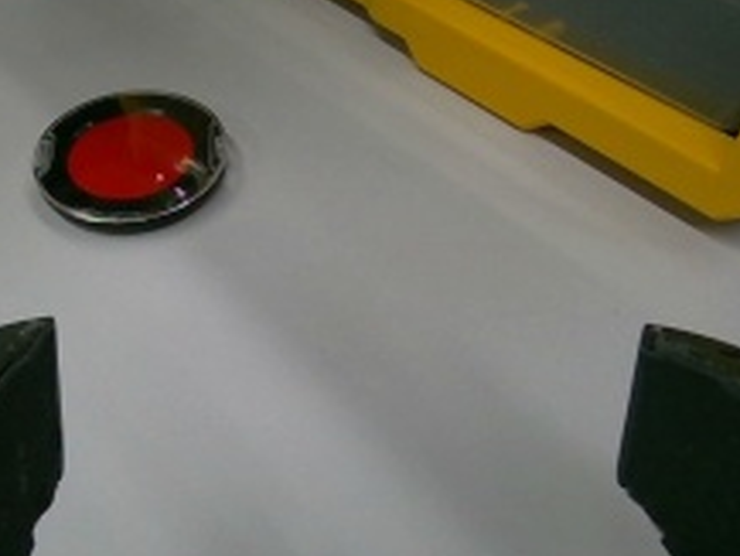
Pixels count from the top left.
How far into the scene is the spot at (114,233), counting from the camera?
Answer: approx. 8.6 inches
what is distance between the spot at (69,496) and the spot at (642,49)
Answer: approx. 7.9 inches
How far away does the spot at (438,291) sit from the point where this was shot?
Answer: approx. 8.3 inches
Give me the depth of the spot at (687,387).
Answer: approx. 3.7 inches
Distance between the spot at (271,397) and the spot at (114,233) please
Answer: approx. 3.0 inches
